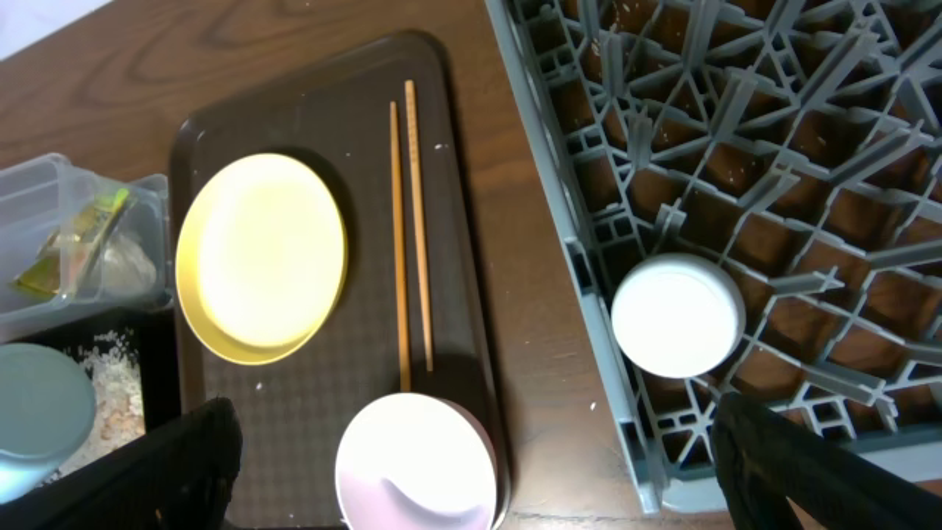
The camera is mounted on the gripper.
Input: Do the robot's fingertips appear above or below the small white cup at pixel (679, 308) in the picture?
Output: Below.
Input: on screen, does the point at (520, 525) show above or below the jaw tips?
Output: Below.
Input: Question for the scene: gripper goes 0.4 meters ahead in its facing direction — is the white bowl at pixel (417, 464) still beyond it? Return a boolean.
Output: False
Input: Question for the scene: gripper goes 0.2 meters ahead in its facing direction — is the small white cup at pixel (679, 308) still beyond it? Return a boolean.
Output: False
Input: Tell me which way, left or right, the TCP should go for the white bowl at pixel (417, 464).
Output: Left.
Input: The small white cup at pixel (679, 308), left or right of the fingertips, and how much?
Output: Right: 3.9 inches.
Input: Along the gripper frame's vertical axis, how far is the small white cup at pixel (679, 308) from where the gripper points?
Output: Down: 1.6 inches.
